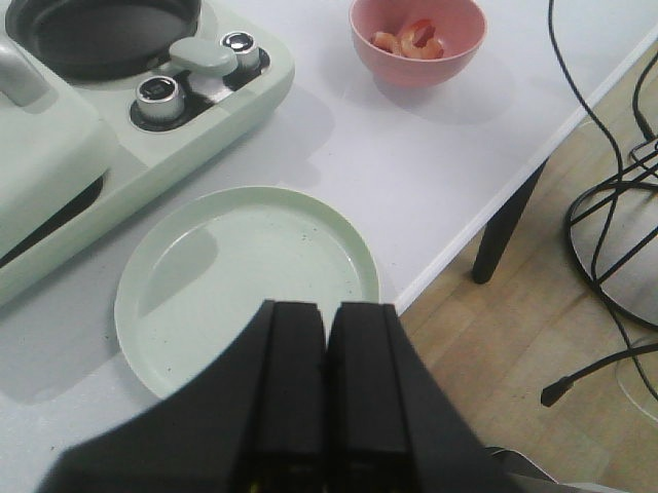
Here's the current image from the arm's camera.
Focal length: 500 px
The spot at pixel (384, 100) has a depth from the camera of 51.3 centimeters.
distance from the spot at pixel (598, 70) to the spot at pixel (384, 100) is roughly 24.3 centimeters
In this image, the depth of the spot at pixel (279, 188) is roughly 40.9 centimeters.
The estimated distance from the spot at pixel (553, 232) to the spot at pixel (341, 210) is 120.4 centimeters.
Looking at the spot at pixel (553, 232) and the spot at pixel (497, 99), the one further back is the spot at pixel (553, 232).
